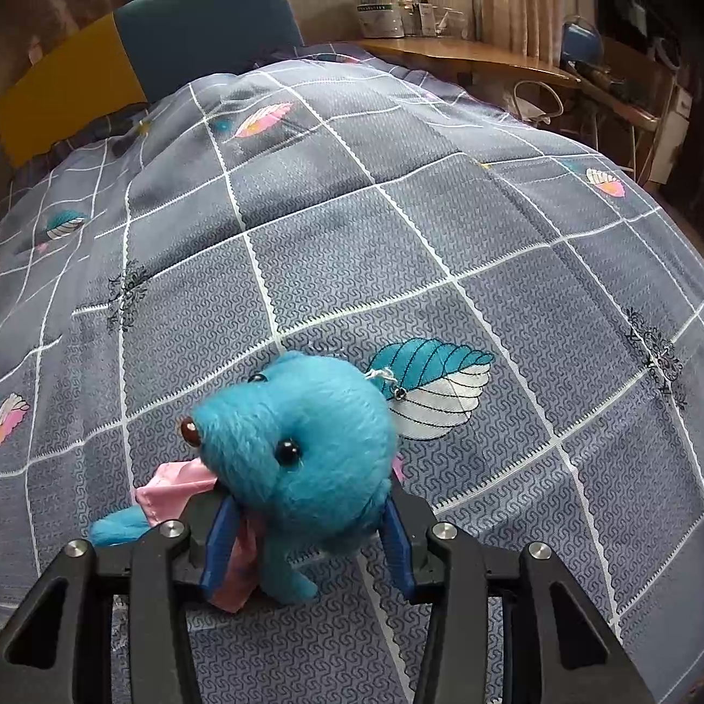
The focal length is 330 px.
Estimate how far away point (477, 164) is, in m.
0.207
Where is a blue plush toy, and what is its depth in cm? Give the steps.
Pixel: (301, 441)
Endpoints: (240, 505), (394, 426)
Span in pixels = sqrt((394 - 240)**2 + (505 - 426)**2) = 173 px
Physical span ~ 5.4 cm
Depth = focal length * physical span / span in pixels = 330 * 5.4 / 173 = 10.3 cm
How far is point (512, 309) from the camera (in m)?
0.156
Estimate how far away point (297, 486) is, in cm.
9.3
